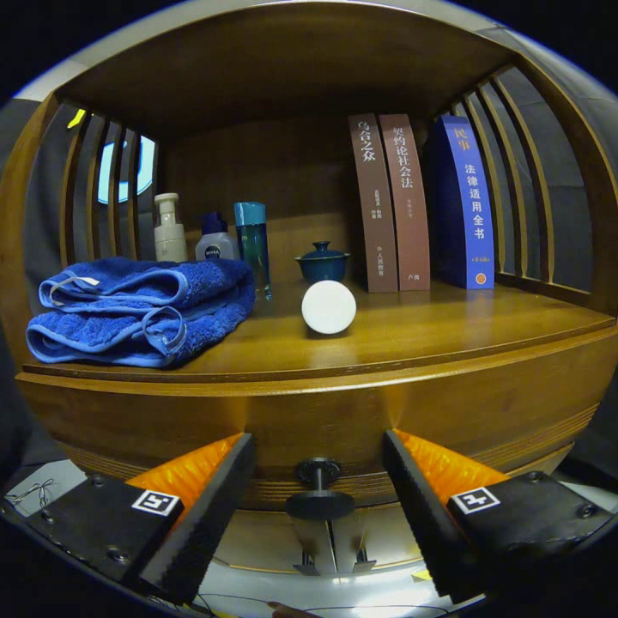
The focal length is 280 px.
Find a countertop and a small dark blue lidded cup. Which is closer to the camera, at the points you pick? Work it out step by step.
Countertop: at (451, 330), depth: about 17.7 cm
Small dark blue lidded cup: at (322, 262), depth: about 35.3 cm
Comparison: 17.7 < 35.3
Answer: countertop
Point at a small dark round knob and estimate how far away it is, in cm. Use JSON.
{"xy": [318, 474], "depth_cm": 12.4}
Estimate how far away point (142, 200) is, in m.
0.377
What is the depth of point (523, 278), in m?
0.280
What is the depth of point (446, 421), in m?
0.131
